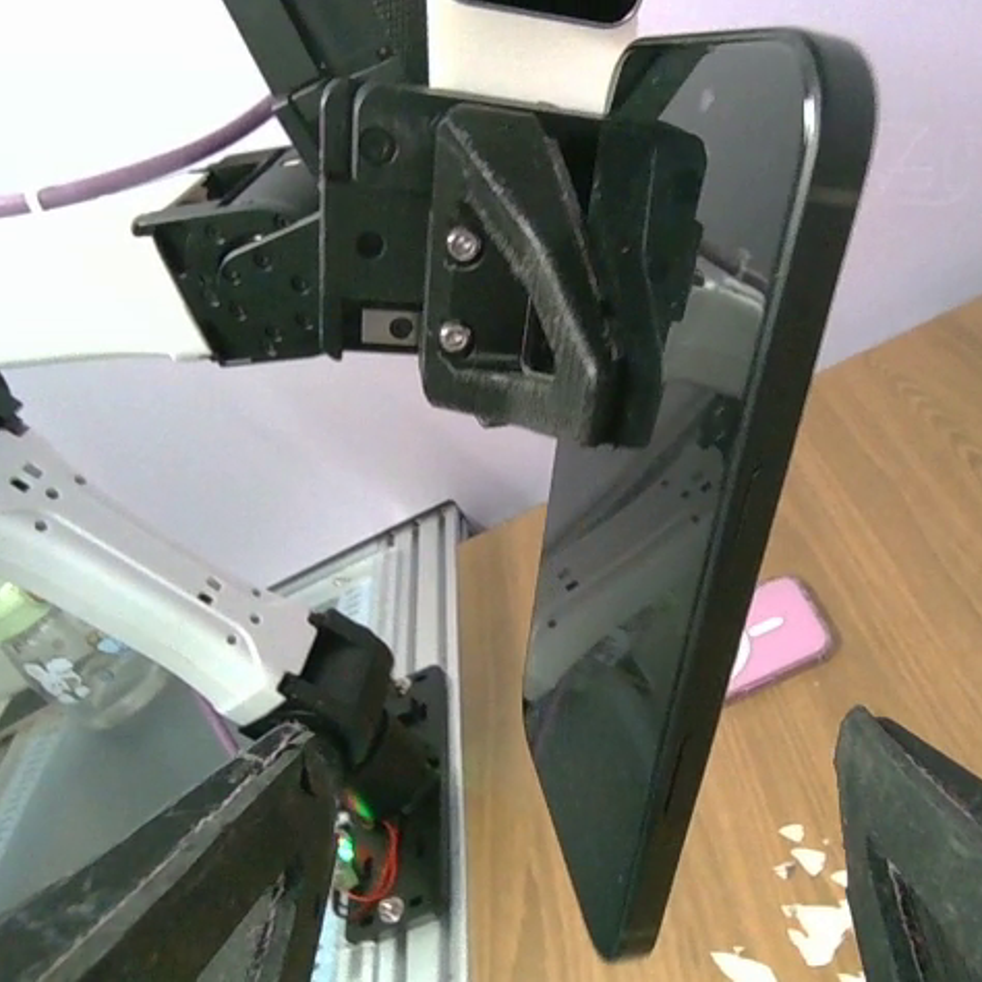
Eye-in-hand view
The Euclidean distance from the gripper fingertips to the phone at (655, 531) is 38 mm.
